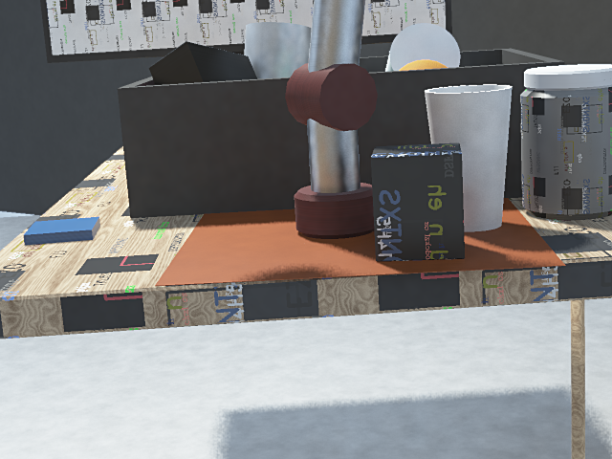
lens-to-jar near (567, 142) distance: 79.3 centimetres
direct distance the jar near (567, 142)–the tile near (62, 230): 42.2 centimetres
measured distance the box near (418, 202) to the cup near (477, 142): 9.7 centimetres
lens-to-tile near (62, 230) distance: 85.3 centimetres
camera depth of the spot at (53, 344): 324.6 centimetres
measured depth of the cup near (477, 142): 76.9 centimetres
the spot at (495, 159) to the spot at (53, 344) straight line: 268.3 centimetres
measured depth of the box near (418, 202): 70.3 centimetres
